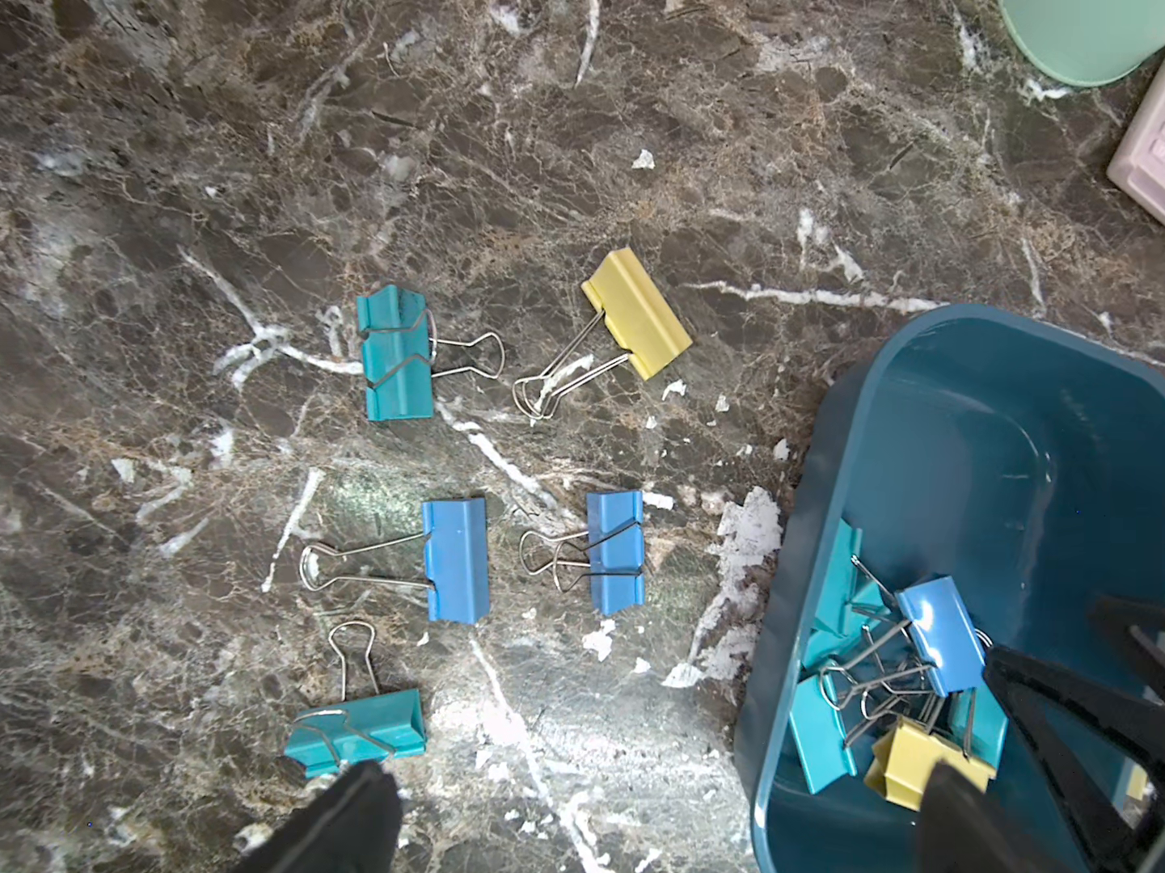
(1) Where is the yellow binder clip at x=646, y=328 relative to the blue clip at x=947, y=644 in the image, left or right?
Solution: Left.
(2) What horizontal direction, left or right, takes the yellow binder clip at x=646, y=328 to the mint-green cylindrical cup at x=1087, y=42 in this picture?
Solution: Right.
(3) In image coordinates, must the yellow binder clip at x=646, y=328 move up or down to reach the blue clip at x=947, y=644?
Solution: Down.
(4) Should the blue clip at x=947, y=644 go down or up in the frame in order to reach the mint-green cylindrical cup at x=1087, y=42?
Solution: Up.
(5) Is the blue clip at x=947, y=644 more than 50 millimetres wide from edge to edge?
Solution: No.
